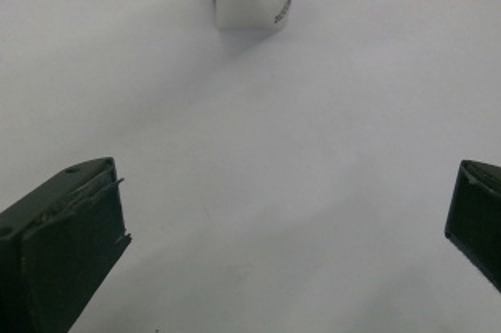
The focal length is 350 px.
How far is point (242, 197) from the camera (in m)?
0.138
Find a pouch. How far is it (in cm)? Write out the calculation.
Position in the image: (253, 7)
Opposite edges: (215, 10), (288, 10)
Span in pixels = 288 - 215 = 73 px
True span: about 3.9 cm
Distance = focal length * true span / span in pixels = 350 * 3.9 / 73 = 18.7 cm
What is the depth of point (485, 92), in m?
0.181
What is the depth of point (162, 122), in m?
0.151
